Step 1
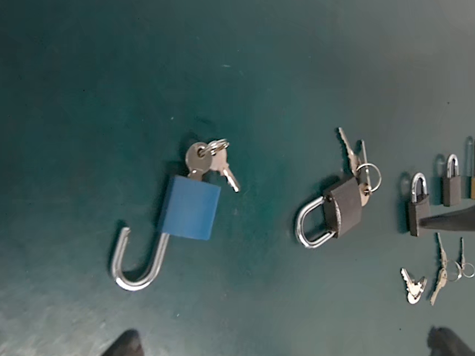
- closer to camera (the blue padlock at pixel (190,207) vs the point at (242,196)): the blue padlock at pixel (190,207)
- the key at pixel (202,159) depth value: 7.2 inches
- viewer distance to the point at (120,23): 6.3 inches
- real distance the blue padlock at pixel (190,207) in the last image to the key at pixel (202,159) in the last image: 0.9 inches
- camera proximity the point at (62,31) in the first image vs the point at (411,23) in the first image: the point at (62,31) in the first image
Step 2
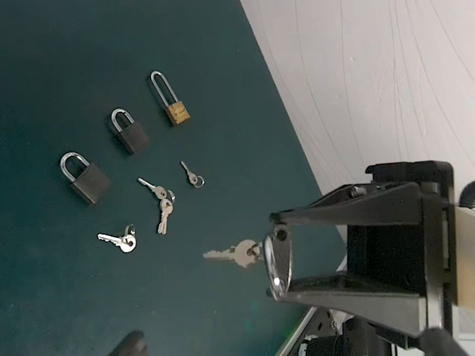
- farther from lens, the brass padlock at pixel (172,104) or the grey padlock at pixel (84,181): the brass padlock
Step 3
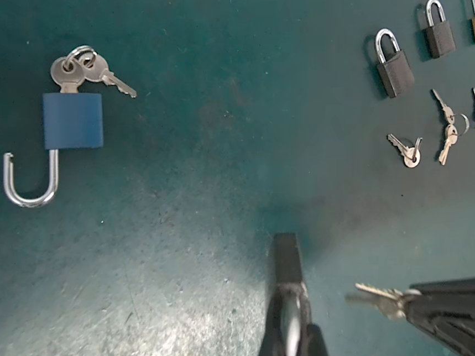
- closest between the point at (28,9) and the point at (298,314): the point at (298,314)
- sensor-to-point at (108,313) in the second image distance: 15.2 inches
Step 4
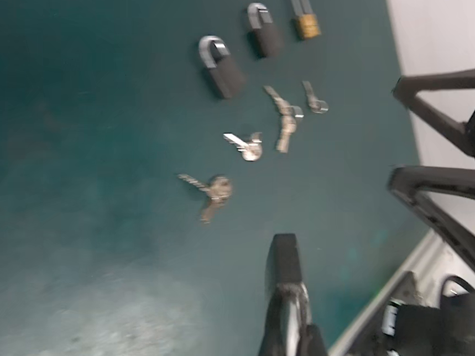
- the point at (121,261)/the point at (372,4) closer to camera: the point at (121,261)
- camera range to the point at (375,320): 18.8 inches
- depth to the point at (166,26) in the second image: 22.1 inches
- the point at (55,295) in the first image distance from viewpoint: 6.1 inches
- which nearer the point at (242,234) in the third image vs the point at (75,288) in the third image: the point at (75,288) in the third image
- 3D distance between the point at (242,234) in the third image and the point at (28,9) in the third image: 6.2 inches
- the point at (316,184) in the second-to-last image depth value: 10.3 inches
